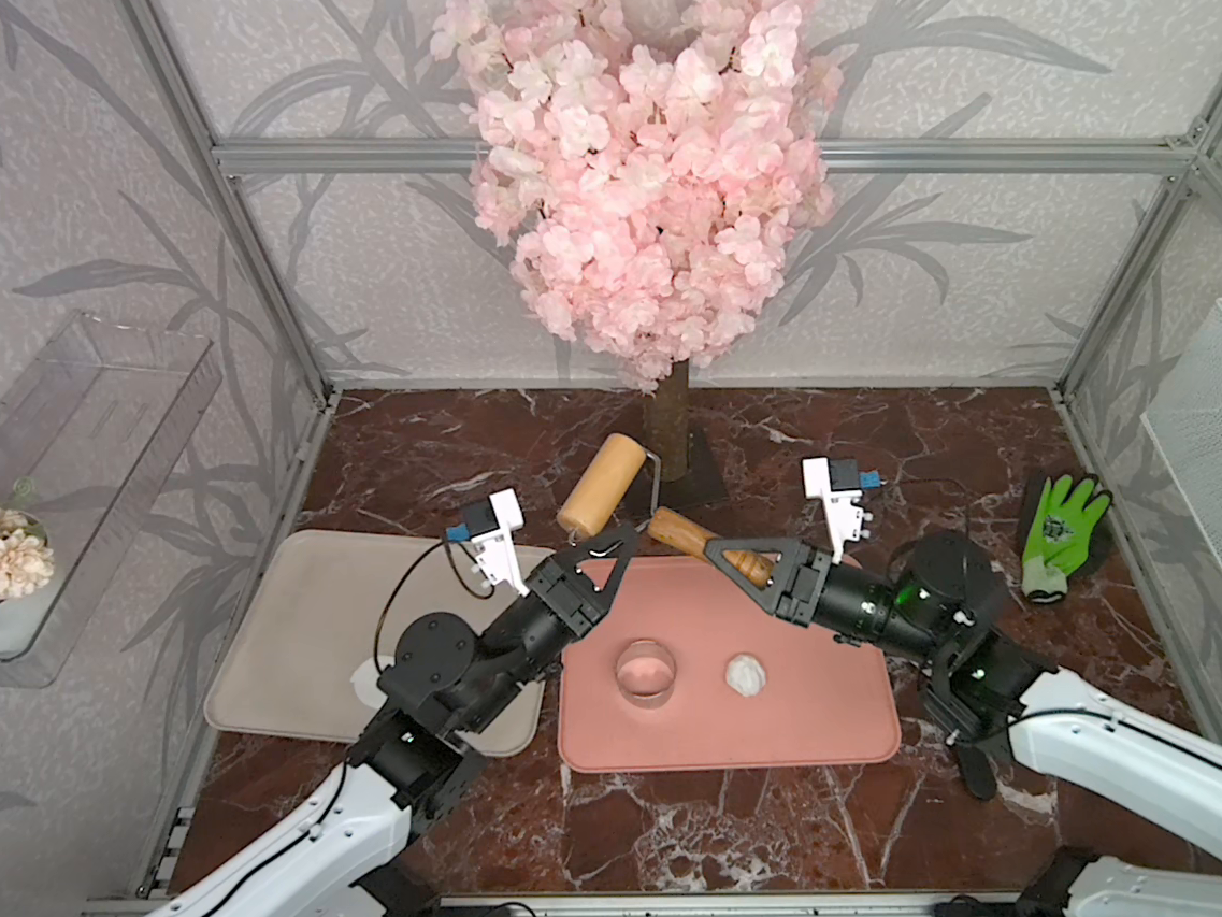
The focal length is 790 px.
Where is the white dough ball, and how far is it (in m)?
(745, 675), 0.899 m
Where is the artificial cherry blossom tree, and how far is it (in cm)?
(646, 197), 64.2 cm
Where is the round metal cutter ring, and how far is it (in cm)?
(645, 668), 92.7 cm
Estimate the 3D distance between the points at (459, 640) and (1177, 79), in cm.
98.9
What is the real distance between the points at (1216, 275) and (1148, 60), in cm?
27.0
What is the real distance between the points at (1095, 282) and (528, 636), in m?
0.972
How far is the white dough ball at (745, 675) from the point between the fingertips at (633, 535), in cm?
30.2
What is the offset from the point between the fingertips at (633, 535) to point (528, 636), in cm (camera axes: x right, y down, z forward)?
-8.1, 7.3, -6.2
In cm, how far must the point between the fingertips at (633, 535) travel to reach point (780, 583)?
13.4
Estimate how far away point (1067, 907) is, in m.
0.634
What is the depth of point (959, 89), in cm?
92.4
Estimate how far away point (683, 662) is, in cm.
92.1
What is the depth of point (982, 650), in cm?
62.4
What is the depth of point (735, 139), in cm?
58.3
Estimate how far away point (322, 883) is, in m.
0.511
